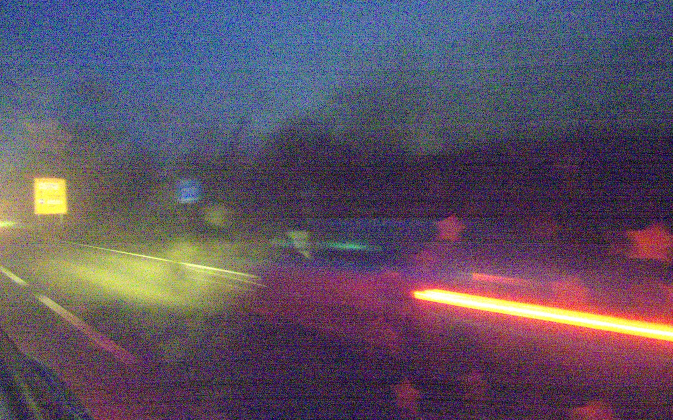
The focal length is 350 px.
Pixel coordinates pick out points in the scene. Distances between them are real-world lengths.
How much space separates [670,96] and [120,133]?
5757 cm

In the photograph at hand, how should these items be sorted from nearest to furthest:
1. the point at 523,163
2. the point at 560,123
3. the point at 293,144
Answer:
1. the point at 560,123
2. the point at 523,163
3. the point at 293,144

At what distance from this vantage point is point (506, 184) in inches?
397

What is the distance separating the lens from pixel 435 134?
13.7m

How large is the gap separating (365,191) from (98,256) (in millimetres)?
10221

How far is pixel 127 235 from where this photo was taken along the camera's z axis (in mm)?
22444

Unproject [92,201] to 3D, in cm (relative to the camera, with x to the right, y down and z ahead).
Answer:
(-2463, -74, 3599)

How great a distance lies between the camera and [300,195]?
1518cm

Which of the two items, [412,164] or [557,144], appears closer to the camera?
[557,144]

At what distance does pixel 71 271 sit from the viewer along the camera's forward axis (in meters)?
9.18

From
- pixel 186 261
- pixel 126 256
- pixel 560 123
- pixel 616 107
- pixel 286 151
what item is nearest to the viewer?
pixel 616 107

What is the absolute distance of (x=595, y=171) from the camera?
29.2 ft

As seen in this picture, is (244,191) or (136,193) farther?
(136,193)

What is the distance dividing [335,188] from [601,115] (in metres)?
8.43

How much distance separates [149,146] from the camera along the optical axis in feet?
115

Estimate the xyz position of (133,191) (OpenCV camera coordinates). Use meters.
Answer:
(-17.09, -1.47, 30.16)

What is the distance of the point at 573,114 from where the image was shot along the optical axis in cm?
890

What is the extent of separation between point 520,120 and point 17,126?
42.4 meters

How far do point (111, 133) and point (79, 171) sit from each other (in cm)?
659

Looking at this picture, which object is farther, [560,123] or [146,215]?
[146,215]

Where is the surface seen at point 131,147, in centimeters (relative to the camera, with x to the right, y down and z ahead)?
(-2288, -689, 4015)

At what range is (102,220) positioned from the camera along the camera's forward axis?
30.7 m

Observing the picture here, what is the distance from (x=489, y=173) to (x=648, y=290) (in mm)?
8870
